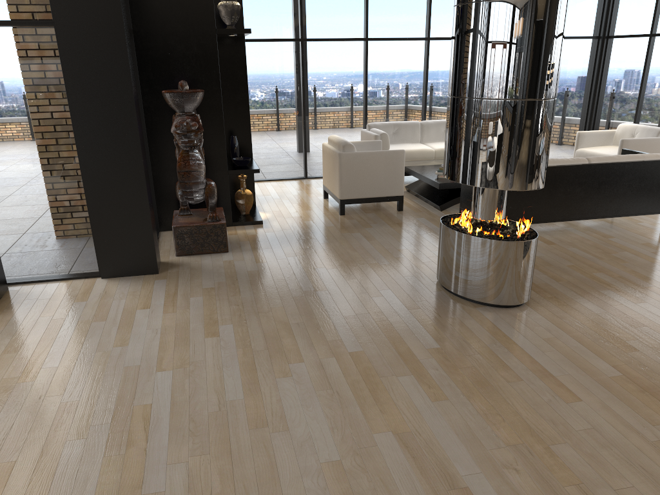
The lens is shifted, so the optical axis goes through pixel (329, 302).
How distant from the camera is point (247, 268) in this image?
17.1 ft

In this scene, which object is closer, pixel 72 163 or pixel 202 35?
pixel 72 163

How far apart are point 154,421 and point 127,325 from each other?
51.8 inches

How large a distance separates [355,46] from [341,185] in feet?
10.0

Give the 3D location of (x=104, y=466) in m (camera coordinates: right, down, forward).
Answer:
(-1.06, 0.77, 2.67)

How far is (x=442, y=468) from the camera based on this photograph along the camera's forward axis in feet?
8.59

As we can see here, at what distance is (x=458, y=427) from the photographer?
115 inches

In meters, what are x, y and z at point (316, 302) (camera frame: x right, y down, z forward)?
(-0.10, 0.00, 4.44)

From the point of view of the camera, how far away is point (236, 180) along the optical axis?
712cm

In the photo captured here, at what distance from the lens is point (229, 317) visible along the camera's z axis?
421cm

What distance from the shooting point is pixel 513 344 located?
12.3ft

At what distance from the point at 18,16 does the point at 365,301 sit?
3.36 meters

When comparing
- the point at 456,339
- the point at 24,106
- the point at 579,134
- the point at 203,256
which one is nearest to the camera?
the point at 456,339

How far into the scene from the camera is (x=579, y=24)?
30.2 feet

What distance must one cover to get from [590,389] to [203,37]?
490 centimetres

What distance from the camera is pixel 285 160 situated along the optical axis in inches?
354

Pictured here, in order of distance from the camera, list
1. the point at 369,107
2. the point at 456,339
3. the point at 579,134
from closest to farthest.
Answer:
1. the point at 456,339
2. the point at 579,134
3. the point at 369,107

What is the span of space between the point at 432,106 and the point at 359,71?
52.5 inches

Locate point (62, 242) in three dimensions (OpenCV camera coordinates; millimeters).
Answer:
(-2309, -513, 4918)

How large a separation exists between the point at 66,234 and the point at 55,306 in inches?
30.3

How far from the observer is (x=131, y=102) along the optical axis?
178 inches

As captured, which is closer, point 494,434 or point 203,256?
point 494,434

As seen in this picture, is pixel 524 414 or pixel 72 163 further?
pixel 72 163
